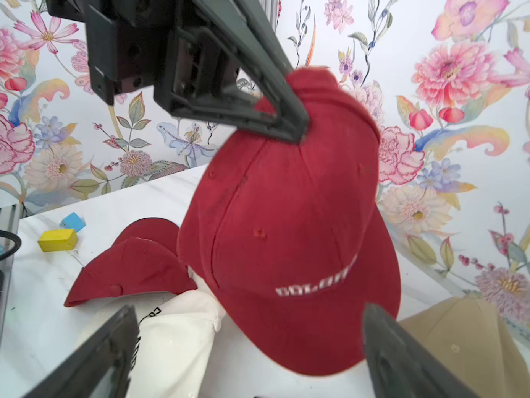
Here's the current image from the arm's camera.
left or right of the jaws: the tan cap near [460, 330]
right
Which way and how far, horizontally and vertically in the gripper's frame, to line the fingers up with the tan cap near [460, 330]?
right: 0.267 m; down: 0.223 m
